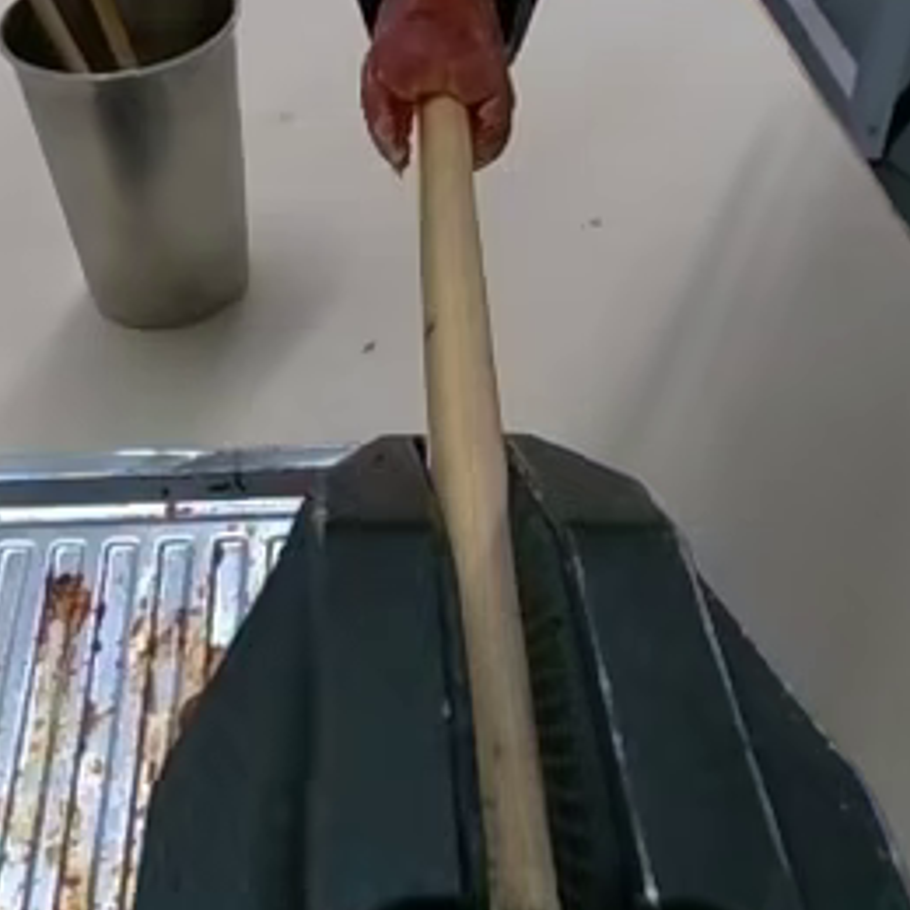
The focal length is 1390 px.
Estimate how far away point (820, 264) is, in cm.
38.7
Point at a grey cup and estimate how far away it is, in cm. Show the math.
Pixel: (134, 145)
Edges: (52, 179), (240, 110)
Size in the image = √((240 - 52)² + (179 - 110)²) = 200 px
True size ≈ 5.1 cm
Depth = focal length × true size / size in the image = 1390 × 5.1 / 200 = 35.4 cm
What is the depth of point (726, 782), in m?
0.063
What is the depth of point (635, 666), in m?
0.068
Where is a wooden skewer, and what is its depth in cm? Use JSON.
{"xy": [467, 460], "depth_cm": 8.8}
